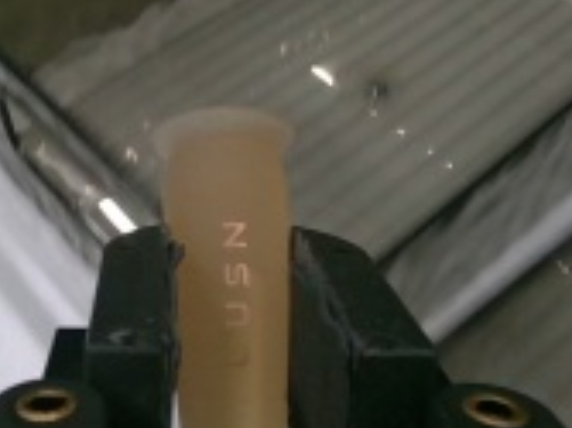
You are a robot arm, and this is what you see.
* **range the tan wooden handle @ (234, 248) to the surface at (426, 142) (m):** 0.202
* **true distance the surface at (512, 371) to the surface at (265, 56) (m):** 0.150
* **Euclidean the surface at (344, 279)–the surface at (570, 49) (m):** 0.259
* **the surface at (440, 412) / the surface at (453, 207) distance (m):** 0.103
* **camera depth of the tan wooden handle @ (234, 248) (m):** 0.087
